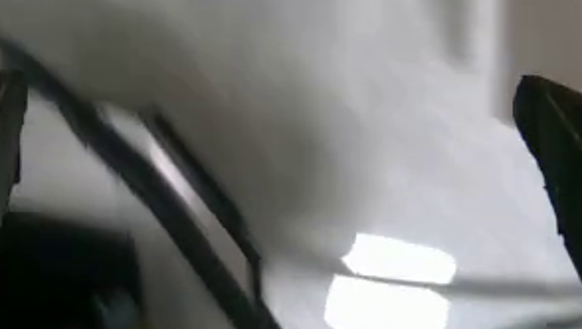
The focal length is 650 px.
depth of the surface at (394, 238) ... 78.5 centimetres
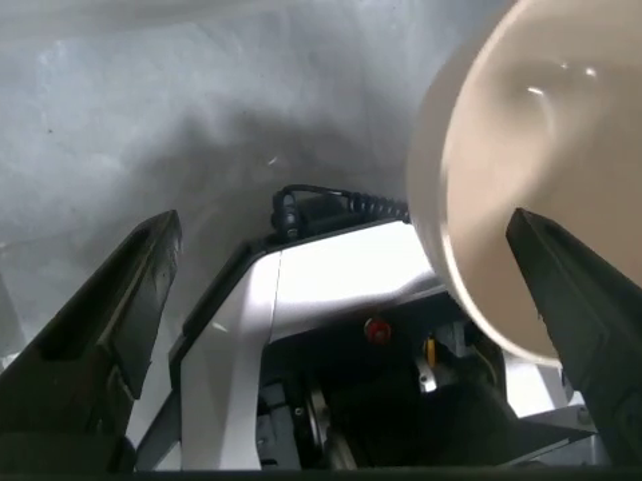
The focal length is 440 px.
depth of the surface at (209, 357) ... 45.7 centimetres
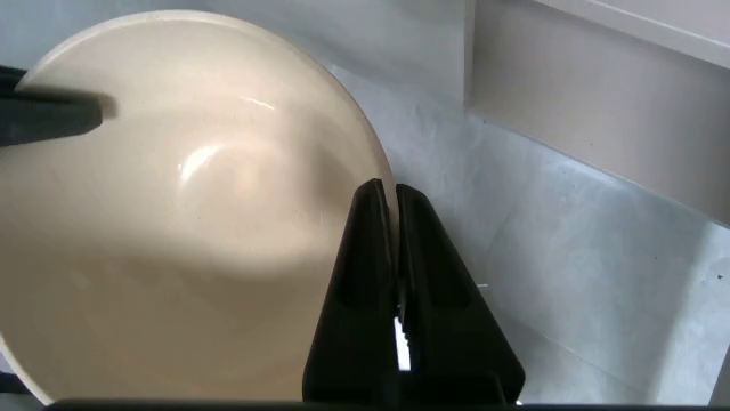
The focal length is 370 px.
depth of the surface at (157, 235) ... 18.4 centimetres
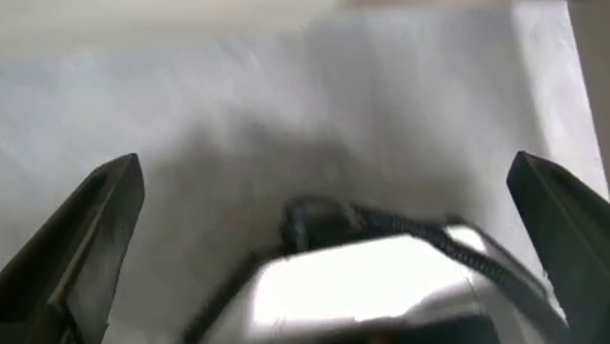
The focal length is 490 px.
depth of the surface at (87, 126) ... 63.5 centimetres
